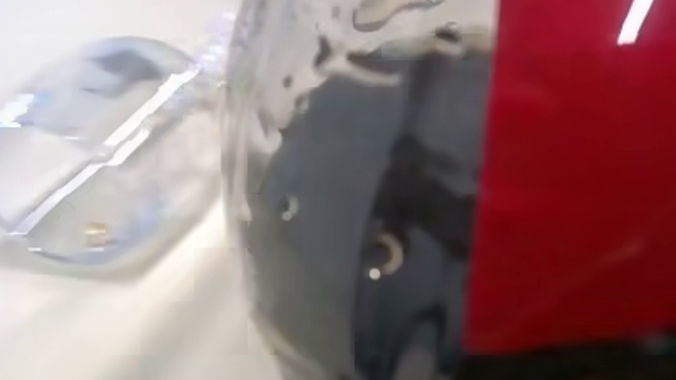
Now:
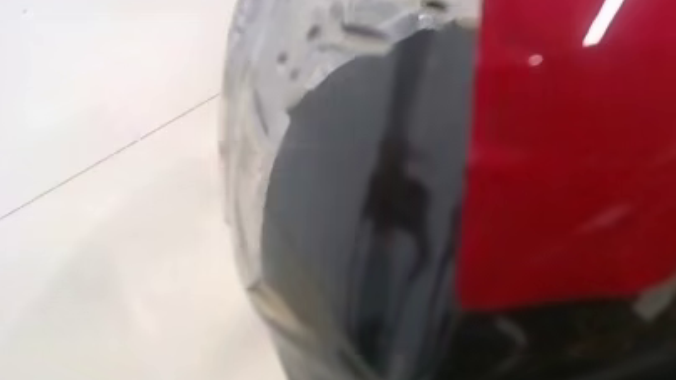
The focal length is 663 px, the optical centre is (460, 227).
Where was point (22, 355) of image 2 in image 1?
out of view
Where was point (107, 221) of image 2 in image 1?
out of view
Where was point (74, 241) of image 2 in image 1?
out of view
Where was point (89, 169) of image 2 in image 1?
out of view
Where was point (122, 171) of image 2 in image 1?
out of view
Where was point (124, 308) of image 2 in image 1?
out of view
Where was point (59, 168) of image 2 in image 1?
out of view
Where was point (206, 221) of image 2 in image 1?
out of view
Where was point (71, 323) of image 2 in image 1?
out of view
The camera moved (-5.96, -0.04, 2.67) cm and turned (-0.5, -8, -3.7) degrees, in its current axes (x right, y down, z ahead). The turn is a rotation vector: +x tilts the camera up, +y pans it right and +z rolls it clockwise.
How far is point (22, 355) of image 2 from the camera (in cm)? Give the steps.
Same point in image 1: out of view, so can't triangulate
Depth ≈ 19.3 cm
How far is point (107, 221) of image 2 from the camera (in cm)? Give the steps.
Same point in image 1: out of view, so can't triangulate
Depth ≈ 24.7 cm
